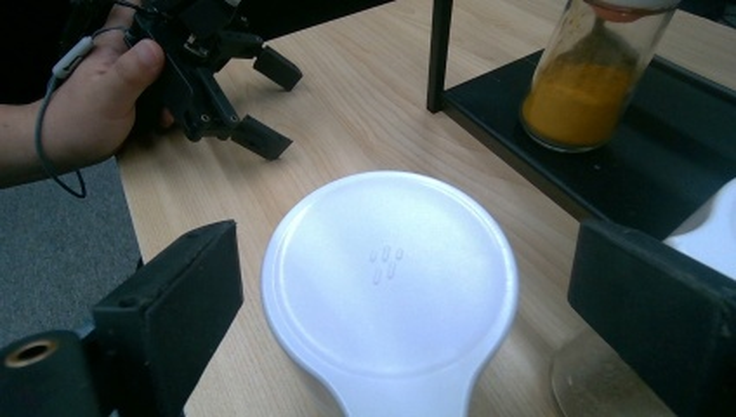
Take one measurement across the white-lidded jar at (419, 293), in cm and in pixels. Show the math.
Physical size ≈ 5.6 cm
Edge pixels: (261, 293), (518, 293)
Apparent size = 518 - 261 = 257 px
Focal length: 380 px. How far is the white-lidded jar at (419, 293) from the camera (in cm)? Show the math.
Depth = focal length · physical size / apparent size = 380 · 5.6 / 257 = 8.3 cm
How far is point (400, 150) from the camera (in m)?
0.30
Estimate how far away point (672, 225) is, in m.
0.23
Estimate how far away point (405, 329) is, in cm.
7.8
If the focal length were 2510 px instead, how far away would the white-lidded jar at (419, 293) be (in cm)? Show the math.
Depth = focal length · physical size / apparent size = 2510 · 5.6 / 257 = 54.7 cm
